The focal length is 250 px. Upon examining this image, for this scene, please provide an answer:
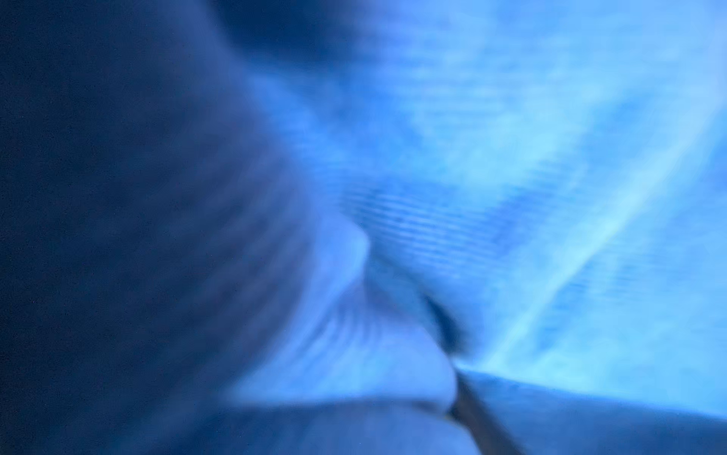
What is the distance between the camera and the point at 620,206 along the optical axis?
6.3cm

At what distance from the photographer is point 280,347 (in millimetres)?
55

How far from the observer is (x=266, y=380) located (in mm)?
54

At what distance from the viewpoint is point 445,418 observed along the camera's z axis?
7.5 centimetres

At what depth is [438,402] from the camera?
0.076 meters

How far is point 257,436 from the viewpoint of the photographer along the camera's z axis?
0.164 ft
